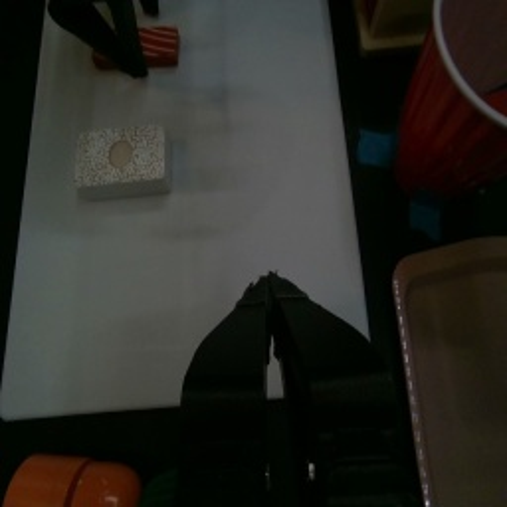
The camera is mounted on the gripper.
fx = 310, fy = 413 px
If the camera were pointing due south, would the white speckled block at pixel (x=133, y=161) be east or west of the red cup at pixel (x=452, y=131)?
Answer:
east
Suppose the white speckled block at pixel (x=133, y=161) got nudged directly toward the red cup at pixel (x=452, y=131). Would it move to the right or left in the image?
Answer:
right
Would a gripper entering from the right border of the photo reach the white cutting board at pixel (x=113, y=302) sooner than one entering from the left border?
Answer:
no
